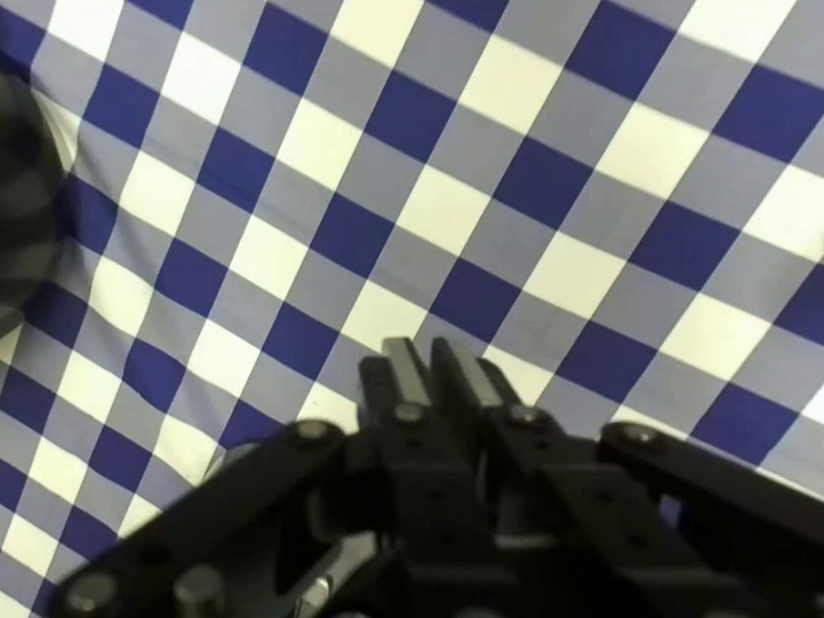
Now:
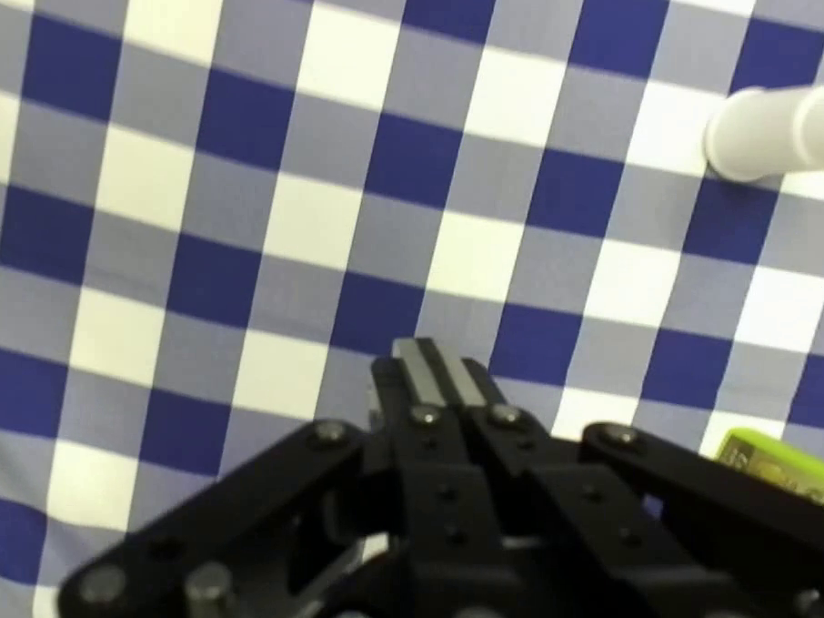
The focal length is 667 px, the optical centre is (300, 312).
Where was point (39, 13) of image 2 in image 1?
[271, 3]
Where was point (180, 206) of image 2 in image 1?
[340, 172]
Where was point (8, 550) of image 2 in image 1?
[154, 384]
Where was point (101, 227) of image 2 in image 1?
[276, 173]
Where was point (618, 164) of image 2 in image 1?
[734, 231]
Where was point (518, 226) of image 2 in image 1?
[621, 261]
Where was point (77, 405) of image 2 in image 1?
[228, 298]
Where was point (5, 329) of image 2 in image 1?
[190, 230]
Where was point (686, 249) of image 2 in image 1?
[777, 322]
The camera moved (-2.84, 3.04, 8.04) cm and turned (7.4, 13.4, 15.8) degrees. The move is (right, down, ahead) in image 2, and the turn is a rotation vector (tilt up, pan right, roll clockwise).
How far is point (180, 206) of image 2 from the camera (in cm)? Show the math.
Match in image 1: (340, 172)
Lens distortion: small
With the camera's turn undone = (340, 172) rotated by (-7.4, -13.4, -15.8) degrees = (157, 274)
Parallax in y = 274 - 206 = 68 px
Pixels from centre = 274 - 312 = -38 px
Depth = (focal length * move down - pixels from centre * move ahead) / parallax = (667 * 3.04 - (-38) * 8.04) / 68 = (2027.68 - (-305.52)) / 68 = 2333.2 / 68 = 34.3 cm
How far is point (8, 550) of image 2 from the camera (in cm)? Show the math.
Match in image 1: (154, 384)
Lens distortion: small
With the camera's turn undone = (154, 384) rotated by (-7.4, -13.4, -15.8) degrees = (15, 546)
Parallax in x = 15 - 8 = 7 px, too small to triangulate
Depth ≈ 37.0 cm
